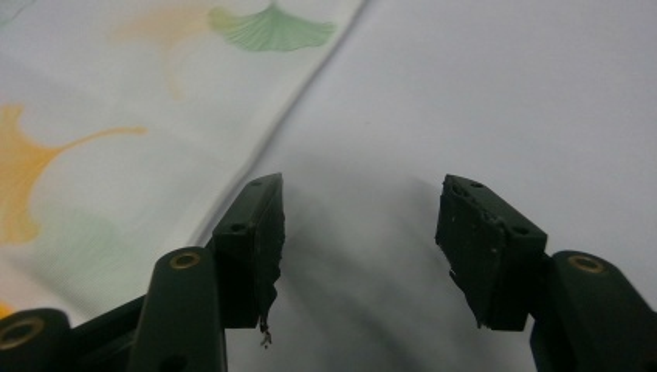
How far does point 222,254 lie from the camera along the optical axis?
66 millimetres

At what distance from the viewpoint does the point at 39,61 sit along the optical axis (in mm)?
136

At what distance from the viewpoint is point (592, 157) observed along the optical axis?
0.425 feet

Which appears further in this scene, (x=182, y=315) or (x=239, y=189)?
(x=239, y=189)

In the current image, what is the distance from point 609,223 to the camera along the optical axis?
117 millimetres

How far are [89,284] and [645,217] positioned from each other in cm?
18.5

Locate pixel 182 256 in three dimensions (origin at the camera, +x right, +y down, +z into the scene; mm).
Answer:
(-28, 14, 65)

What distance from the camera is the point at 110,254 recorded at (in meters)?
0.103

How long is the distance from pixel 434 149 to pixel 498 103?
3.9cm

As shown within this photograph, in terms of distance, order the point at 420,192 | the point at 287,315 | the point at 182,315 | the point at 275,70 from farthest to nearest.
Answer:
the point at 275,70 → the point at 420,192 → the point at 287,315 → the point at 182,315

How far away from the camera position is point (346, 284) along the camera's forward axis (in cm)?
10.3

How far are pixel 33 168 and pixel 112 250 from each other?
0.145ft

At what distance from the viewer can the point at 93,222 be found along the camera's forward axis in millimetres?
107

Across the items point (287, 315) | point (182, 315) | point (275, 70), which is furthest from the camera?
point (275, 70)

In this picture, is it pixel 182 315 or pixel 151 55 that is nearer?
pixel 182 315

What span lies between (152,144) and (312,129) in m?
0.058

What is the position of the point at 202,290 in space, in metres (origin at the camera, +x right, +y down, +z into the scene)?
(-0.021, 0.018, 0.056)

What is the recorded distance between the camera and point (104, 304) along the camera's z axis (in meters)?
0.097

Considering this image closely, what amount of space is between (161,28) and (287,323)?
13.5 centimetres

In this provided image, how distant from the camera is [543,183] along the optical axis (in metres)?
0.123

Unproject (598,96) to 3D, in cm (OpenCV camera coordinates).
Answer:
(11.6, -3.8, 14.4)

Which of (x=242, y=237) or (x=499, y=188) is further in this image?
(x=499, y=188)

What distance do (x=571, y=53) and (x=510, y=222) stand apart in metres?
0.132
